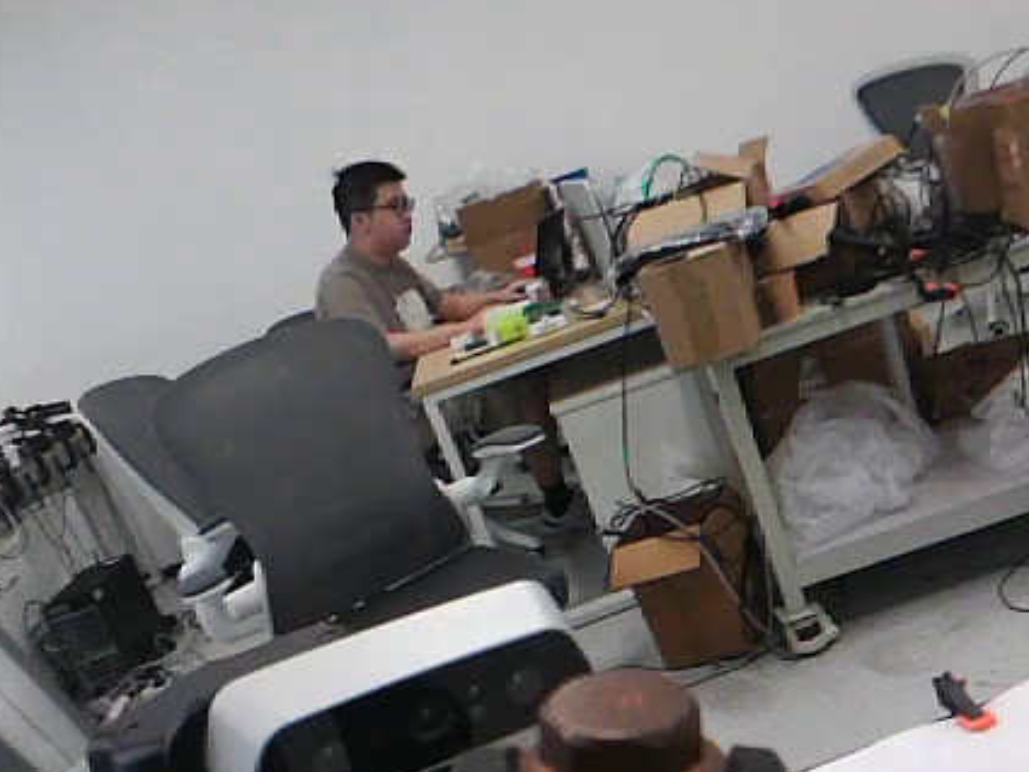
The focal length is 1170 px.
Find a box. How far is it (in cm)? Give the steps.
Pixel: (696, 296)
Edges: (688, 254), (723, 360)
Span in the image = √((723 - 688)² + (360 - 254)²) = 112 px
Actual span ≈ 23.0 cm
Distance = focal length × actual span / span in the image = 1170 × 23.0 / 112 = 240.3 cm
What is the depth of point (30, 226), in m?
4.489
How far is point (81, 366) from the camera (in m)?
4.649
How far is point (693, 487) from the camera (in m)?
3.125
